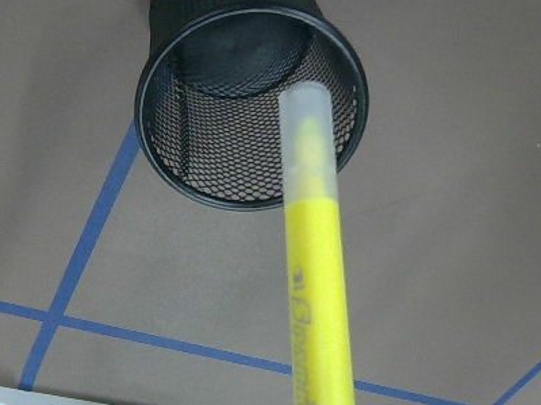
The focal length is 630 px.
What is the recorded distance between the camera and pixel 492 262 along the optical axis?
448 millimetres

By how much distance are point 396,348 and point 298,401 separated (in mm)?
357

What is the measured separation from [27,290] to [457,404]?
1.228ft

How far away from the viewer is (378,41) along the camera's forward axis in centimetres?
33.3

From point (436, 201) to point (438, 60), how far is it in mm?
100

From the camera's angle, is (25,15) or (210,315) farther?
(210,315)

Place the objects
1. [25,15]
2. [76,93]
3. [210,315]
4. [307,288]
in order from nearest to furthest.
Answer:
[307,288] → [25,15] → [76,93] → [210,315]

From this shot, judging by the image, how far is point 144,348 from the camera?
455mm

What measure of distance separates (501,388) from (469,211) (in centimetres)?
21.8

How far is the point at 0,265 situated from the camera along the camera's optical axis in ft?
1.282

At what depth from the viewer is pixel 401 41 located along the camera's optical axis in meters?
0.334

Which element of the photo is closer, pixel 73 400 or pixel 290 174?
pixel 290 174

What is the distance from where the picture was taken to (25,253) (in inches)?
15.26

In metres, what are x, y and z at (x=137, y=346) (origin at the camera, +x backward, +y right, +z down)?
(-0.453, -0.096, 0.104)

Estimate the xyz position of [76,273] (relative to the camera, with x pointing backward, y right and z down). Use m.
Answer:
(-0.403, -0.124, 0.045)

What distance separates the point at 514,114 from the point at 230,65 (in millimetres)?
173

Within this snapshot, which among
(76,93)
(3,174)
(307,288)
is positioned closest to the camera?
(307,288)

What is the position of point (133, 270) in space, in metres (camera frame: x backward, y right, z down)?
(-0.408, -0.089, 0.044)

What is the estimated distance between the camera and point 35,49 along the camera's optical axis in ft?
1.027

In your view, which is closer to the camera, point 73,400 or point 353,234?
point 353,234

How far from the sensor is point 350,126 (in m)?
0.256

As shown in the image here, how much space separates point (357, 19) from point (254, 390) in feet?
1.016

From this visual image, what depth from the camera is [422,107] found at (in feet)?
1.184
